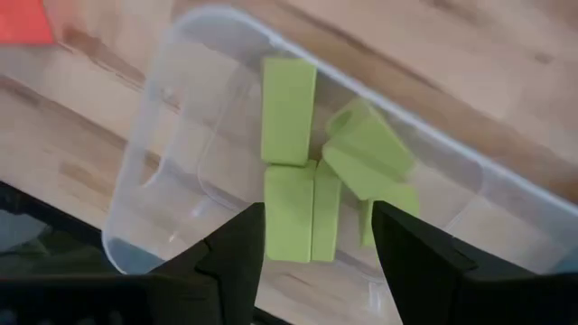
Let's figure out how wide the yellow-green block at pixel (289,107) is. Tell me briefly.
About 1 inch, judging by the image.
